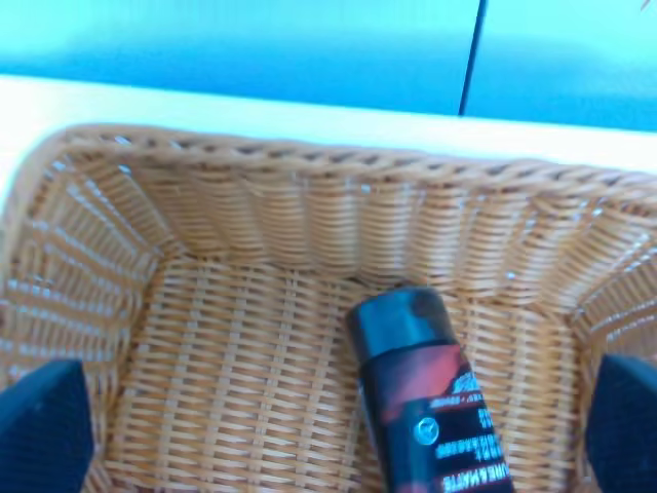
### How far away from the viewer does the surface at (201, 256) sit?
32 cm

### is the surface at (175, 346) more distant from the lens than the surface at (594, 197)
Yes

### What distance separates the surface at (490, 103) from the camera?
37 cm

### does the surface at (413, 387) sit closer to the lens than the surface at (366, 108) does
Yes

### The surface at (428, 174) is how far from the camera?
24 cm

